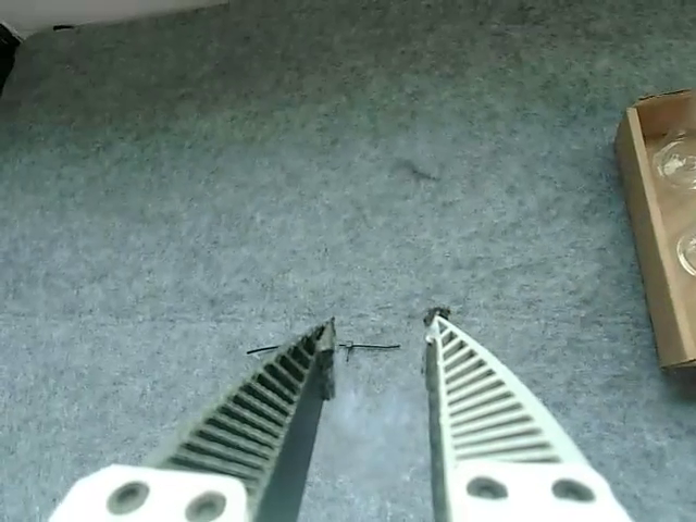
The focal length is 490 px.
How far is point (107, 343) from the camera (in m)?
0.391
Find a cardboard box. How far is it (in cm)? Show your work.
Pixel: (672, 209)
Edges: (650, 97), (668, 367)
Span in the image = √((668 − 650)² + (367 − 97)²) = 271 px
Real span ≈ 15.7 cm
Distance from the camera = focal length × real span / span in the image = 490 × 15.7 / 271 = 28.4 cm
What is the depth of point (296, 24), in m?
0.423
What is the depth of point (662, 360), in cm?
27.5
